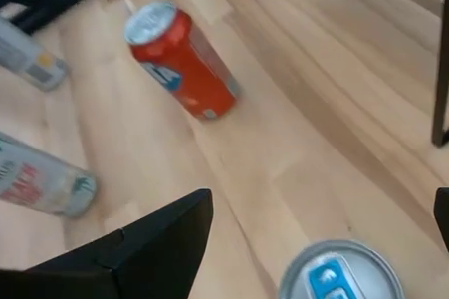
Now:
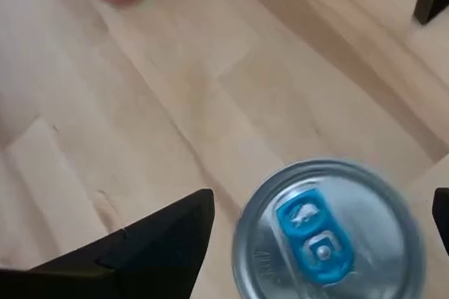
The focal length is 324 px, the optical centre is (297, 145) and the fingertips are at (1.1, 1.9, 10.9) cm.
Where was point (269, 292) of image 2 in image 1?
out of view
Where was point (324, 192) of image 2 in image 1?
[342, 263]
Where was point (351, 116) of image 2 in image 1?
[379, 218]
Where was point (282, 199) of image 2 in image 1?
[313, 265]
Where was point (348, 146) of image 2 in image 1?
[374, 242]
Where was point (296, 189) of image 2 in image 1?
[323, 259]
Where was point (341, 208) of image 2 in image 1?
[353, 275]
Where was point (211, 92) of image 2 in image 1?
[266, 191]
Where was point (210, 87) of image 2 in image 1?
[266, 187]
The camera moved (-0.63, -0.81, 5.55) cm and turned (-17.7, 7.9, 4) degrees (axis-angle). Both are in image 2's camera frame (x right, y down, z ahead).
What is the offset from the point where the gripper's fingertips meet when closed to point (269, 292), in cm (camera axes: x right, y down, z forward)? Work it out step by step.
In image 1: out of view, so can't triangulate
Depth by eye: about 9.0 cm
Right of the camera = (x - centre x) * depth / focal length = (269 - 297) * 9.0 / 324 = -0.8 cm
Down from the camera = (y - centre y) * depth / focal length = (292 - 145) * 9.0 / 324 = 4.1 cm
From the fingertips = (right, down, depth) - fingertips = (-0.8, 4.1, 9.0) - (1.1, 1.9, 10.9) = (-1.9, 2.2, -1.9) cm
Would the fingertips close on that exact spot? maybe
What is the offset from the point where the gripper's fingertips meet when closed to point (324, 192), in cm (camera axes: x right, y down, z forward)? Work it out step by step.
In image 1: (342, 263)
Lens distortion: small
Without the rotation = (342, 263) rotated by (17.7, -7.9, -4) degrees = (300, 156)
Disparity in y = 156 - 192 = -36 px
Pixels from centre = 156 - 145 = 11 px
Depth = (focal length * move down - pixels from centre * move ahead) / disparity = (324 * (-0.81) - 11 * 5.55) / (-36) = (-262.44 - 61.05) / (-36) = -323.49 / (-36) = 9.0 cm
Right of the camera = (x - centre x) * depth / focal length = (324 - 297) * 9.0 / 324 = 0.8 cm
Down from the camera = (y - centre y) * depth / focal length = (192 - 145) * 9.0 / 324 = 1.3 cm
From the fingertips = (right, down, depth) - fingertips = (0.8, 1.3, 9.0) - (1.1, 1.9, 10.9) = (-0.3, -0.6, -1.9) cm
Would the fingertips close on that exact spot? maybe
